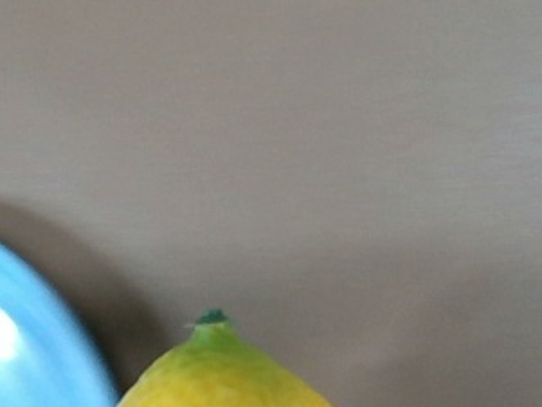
Compute the depth of the spot at (352, 40) in camera coordinates. Reply in plain English. Answer: The depth is 22.9 cm.
Estimate depth: the spot at (425, 157). Reply in plain English. Answer: It's 22.4 cm away.
The spot at (98, 200) is how far from the camera? Reply in plain English. Answer: About 24.9 cm.
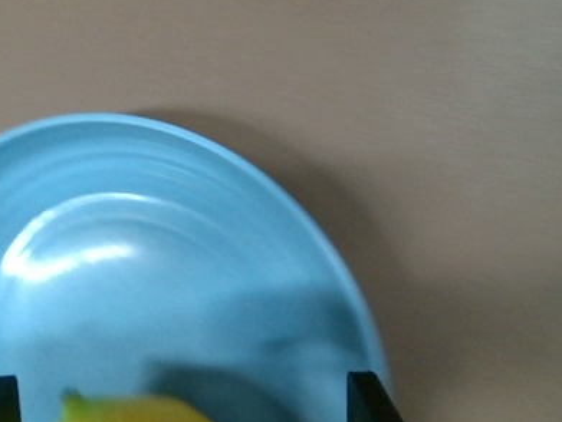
Compute the depth of the spot at (485, 401) in camera coordinates. Reply in plain English. Answer: The depth is 20.2 cm.
Estimate depth: the spot at (40, 188). Reply in plain English. Answer: It's 20.5 cm away.
The spot at (457, 129) is how far from the camera? Reply in plain English. Answer: About 19.1 cm.
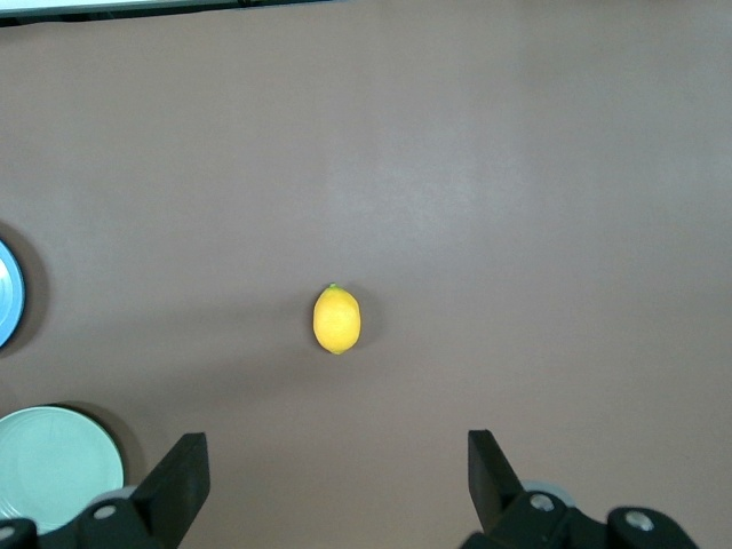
Compute the depth of the spot at (376, 177) in camera coordinates. Reply in plain English. Answer: The depth is 59.8 cm.
Estimate depth: the spot at (350, 164). Reply in plain English. Answer: It's 59.6 cm away.
The spot at (613, 321) is how far from the camera? Reply in plain English. Answer: About 62.9 cm.
